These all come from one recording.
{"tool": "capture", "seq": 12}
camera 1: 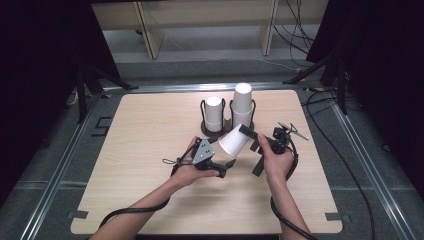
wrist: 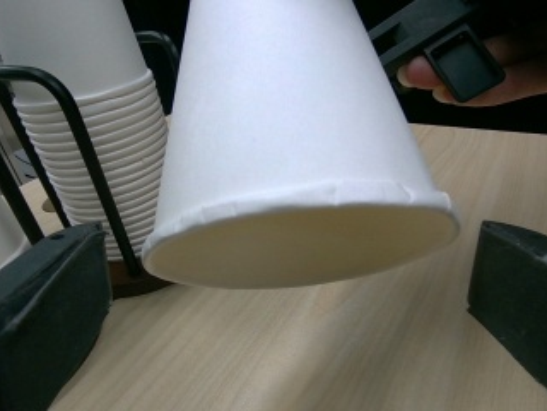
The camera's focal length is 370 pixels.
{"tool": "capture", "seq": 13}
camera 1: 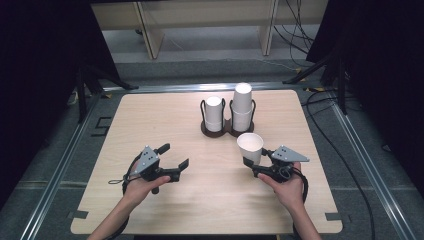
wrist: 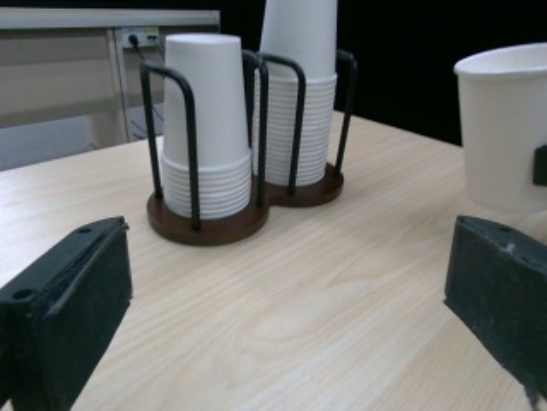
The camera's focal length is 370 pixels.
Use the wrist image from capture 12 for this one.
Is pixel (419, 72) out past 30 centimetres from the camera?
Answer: No
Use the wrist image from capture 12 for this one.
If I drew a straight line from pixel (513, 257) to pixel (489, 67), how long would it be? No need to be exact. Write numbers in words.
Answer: Ten centimetres
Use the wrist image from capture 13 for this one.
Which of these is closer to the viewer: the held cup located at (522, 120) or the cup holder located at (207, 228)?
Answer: The held cup
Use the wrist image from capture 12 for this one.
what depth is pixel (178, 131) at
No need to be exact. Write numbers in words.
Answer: Nine centimetres
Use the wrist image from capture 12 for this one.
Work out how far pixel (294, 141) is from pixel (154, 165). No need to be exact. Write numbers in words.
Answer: Fifteen centimetres
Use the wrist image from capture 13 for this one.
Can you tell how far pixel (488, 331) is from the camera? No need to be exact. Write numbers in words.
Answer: Eight centimetres
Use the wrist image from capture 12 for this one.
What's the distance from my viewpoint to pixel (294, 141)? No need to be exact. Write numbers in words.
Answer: Seven centimetres
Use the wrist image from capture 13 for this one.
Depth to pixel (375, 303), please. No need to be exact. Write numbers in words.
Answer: Twenty-four centimetres
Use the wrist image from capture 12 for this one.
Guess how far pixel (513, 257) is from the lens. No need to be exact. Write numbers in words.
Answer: Seven centimetres
